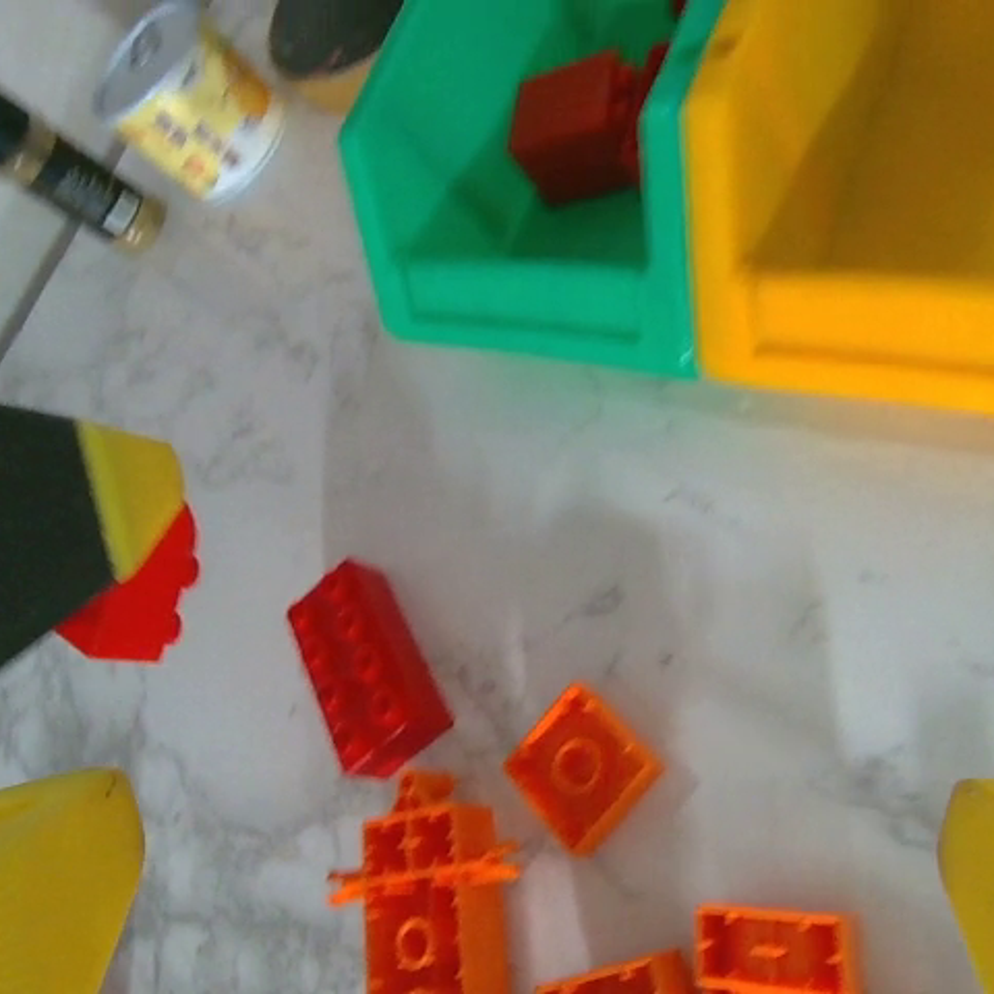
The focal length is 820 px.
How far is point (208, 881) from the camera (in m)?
0.276
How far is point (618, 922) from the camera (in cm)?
20.4
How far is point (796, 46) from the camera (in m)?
0.193
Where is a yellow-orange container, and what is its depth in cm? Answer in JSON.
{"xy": [943, 191], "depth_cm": 22.4}
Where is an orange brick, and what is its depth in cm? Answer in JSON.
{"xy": [580, 767], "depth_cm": 21.3}
